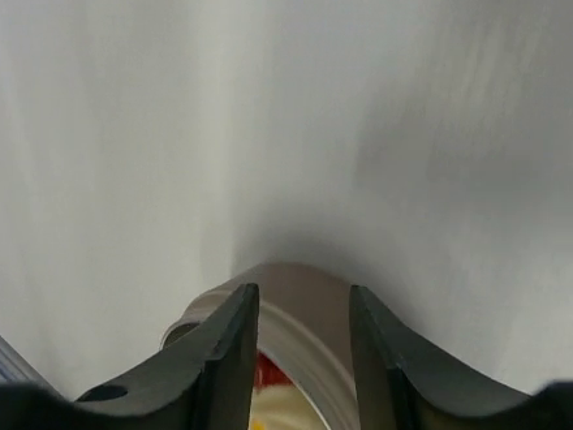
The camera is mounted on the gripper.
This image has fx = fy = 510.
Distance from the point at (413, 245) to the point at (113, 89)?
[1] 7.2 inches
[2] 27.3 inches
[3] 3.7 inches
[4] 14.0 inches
[1]
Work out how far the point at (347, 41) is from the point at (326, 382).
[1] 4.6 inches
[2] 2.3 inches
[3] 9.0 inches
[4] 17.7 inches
[1]
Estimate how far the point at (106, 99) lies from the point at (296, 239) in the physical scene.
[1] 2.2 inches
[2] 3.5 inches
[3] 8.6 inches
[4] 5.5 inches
[4]
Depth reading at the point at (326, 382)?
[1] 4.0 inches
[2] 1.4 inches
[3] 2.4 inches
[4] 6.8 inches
[4]
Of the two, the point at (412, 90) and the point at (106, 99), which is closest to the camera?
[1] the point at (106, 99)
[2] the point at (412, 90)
[2]
